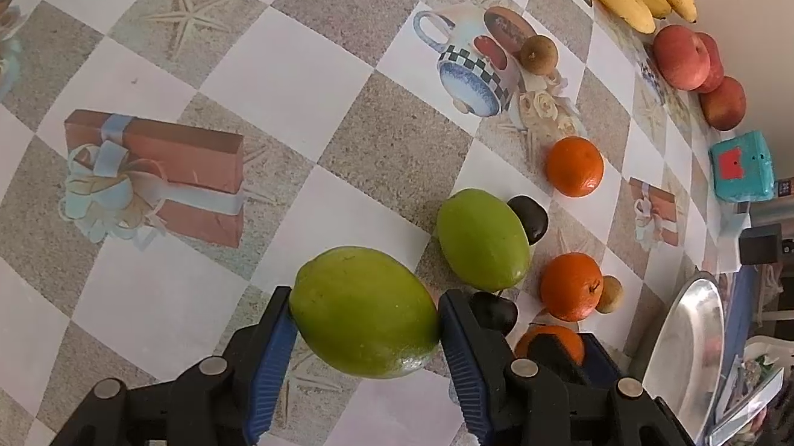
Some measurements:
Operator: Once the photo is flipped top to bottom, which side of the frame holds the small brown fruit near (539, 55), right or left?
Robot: right
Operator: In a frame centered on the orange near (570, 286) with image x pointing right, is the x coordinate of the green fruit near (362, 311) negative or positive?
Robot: negative
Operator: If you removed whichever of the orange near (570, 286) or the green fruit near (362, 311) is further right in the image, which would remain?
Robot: the green fruit
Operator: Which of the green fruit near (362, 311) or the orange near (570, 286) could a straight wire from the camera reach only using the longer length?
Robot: the orange
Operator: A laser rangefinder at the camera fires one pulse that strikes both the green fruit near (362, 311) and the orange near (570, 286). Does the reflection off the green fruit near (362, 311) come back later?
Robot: no
